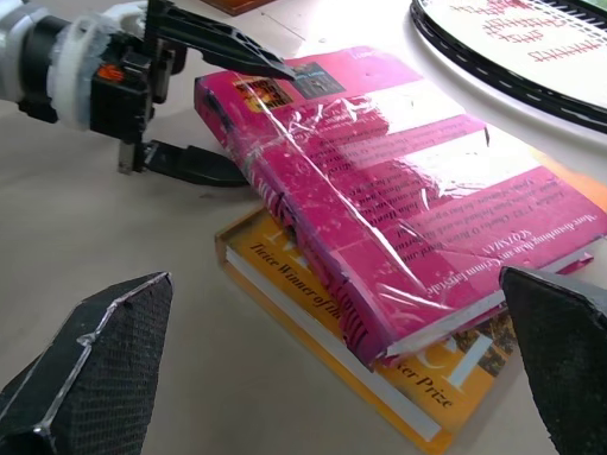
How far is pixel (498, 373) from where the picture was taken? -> About 0.249 meters
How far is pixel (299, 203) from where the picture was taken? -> About 0.246 meters
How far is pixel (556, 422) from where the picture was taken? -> About 0.081 meters
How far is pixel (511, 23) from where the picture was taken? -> About 0.497 meters
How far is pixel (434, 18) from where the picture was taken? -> About 0.457 meters
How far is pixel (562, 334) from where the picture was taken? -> About 0.080 meters
